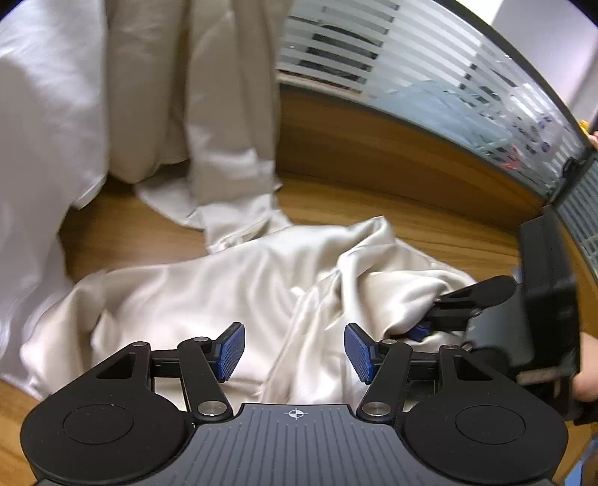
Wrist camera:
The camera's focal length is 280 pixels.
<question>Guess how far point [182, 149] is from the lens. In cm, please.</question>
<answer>Approx. 29.1cm</answer>
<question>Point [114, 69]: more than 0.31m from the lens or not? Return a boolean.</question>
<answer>False</answer>
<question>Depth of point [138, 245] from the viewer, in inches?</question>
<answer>Approx. 9.6in</answer>
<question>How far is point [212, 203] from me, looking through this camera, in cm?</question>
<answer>Approx. 28.0cm</answer>
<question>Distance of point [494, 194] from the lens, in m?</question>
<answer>Approx. 0.429m</answer>
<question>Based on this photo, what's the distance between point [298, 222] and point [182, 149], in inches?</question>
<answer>Approx. 6.4in</answer>
